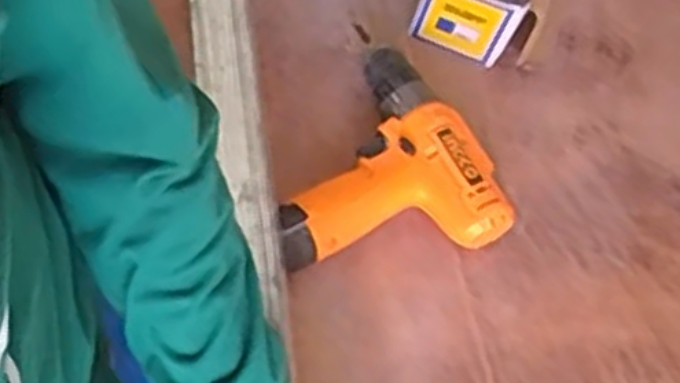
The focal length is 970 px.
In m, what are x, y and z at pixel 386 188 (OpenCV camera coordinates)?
(0.035, -0.003, 0.764)

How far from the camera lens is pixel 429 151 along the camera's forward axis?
2.558 feet

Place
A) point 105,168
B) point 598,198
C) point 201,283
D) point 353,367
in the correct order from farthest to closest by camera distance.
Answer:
point 598,198 > point 353,367 > point 201,283 > point 105,168

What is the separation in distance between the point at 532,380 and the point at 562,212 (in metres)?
0.149

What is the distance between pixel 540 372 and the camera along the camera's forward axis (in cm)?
75.5

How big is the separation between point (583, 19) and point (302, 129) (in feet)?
0.957

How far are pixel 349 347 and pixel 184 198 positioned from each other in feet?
0.950

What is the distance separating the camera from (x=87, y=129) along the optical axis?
433 mm

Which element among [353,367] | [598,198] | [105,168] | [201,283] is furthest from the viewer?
[598,198]

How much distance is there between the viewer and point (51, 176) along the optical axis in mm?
477

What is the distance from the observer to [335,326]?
746mm

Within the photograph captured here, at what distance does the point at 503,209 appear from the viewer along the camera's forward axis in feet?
2.501

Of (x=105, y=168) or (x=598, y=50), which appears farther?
(x=598, y=50)

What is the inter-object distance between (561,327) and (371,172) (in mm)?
183

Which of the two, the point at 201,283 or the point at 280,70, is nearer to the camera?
the point at 201,283

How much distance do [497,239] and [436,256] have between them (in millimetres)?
50

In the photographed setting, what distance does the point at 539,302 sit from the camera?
0.779 metres

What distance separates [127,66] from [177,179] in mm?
101

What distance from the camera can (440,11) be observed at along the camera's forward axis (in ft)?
2.764

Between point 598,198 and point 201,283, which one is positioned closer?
point 201,283

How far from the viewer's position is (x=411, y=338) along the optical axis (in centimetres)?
75.4

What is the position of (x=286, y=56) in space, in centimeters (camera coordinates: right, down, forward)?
(-4.8, -12.1, 86.6)

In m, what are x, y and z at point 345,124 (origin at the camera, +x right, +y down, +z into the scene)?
(0.004, -0.057, 0.817)
